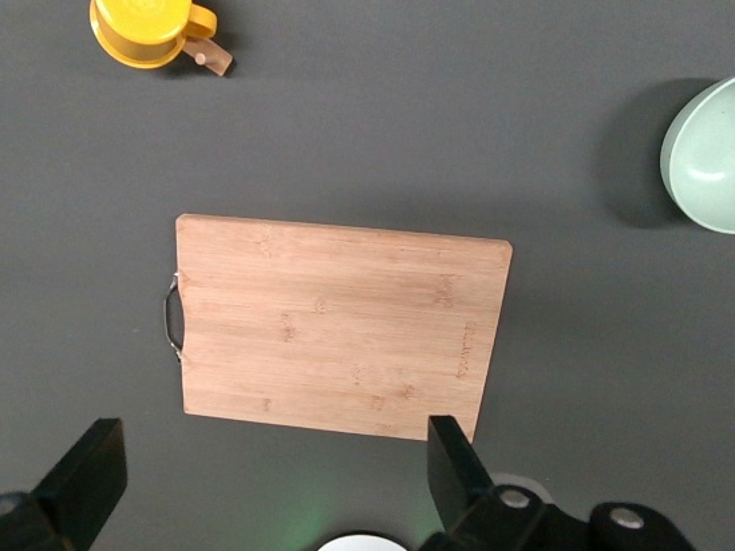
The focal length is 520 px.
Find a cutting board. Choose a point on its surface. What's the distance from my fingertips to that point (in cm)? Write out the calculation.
Where the fingertips would meet: at (278, 450), depth ≈ 16.4 cm
Cutting board: at (323, 328), depth ≈ 54.4 cm
Forward = object depth - fingertip depth = 54.4 - 16.4 = 38.0 cm
Right of the fingertips ≈ 2.4 cm
Down from the fingertips ≈ 1.5 cm
Total distance = √(forward² + right² + down²) = √(38.0² + 2.4² + 1.5²) = 38.1 cm
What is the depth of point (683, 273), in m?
0.500
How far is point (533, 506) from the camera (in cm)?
10.2
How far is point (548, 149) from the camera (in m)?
0.473
